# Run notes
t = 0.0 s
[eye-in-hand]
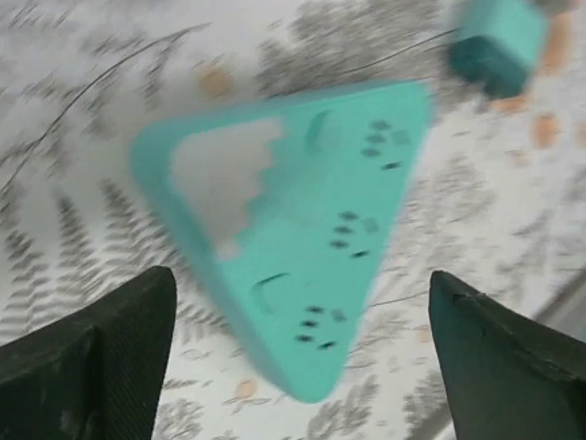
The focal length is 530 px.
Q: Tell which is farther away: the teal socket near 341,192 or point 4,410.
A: the teal socket near 341,192
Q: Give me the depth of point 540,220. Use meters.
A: 0.327 m
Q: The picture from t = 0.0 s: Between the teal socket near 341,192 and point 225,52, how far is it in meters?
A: 0.080 m
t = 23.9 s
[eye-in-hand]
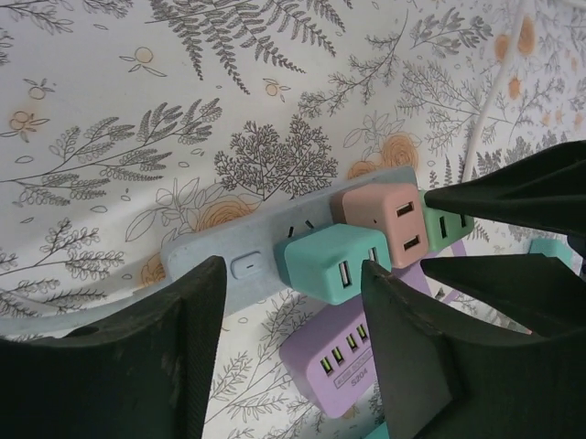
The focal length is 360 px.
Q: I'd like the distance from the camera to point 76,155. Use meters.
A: 0.170 m
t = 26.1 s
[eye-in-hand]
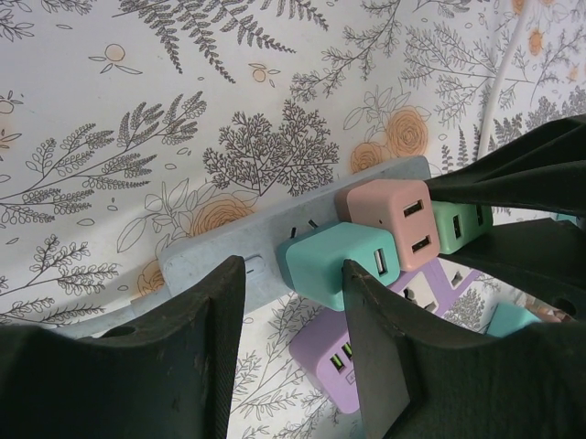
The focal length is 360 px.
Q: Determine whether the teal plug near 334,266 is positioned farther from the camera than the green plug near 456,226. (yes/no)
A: no
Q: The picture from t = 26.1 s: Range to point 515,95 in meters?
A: 0.309 m
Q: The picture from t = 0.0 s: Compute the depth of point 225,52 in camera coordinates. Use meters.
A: 0.229 m
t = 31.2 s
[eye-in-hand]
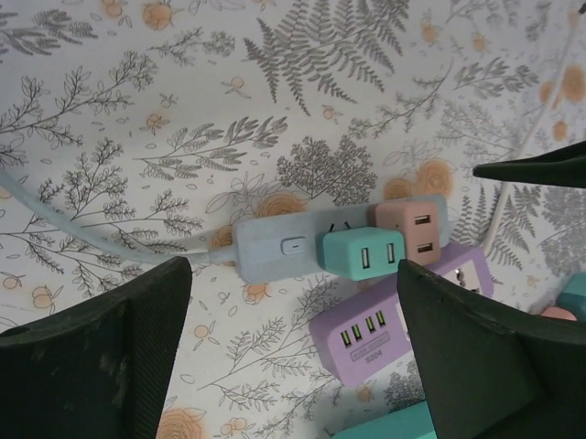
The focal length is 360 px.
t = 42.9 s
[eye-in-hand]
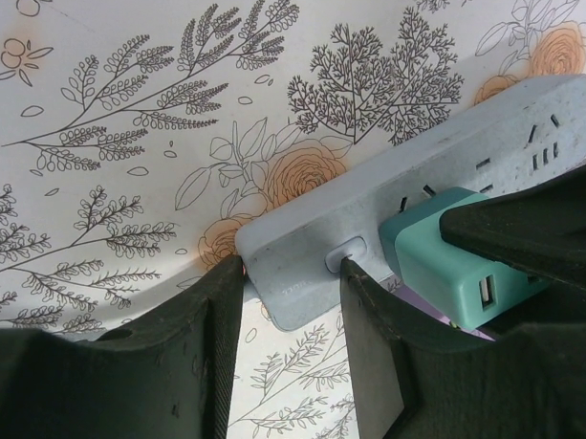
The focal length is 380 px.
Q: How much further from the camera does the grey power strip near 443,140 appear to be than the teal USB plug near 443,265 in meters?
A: 0.040 m
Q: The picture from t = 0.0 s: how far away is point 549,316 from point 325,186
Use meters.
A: 0.212 m
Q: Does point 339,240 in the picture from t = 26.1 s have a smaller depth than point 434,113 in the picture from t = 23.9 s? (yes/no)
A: yes
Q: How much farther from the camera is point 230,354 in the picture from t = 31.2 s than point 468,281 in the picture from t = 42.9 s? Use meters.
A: 0.148 m
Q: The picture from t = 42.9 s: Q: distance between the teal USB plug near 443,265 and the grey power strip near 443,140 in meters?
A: 0.064 m
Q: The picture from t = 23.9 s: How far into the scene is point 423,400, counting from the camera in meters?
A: 0.075 m
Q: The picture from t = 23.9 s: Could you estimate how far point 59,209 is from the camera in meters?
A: 0.168 m
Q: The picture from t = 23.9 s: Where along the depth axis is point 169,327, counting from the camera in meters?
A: 0.084 m
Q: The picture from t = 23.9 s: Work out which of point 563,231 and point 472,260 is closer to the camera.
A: point 563,231
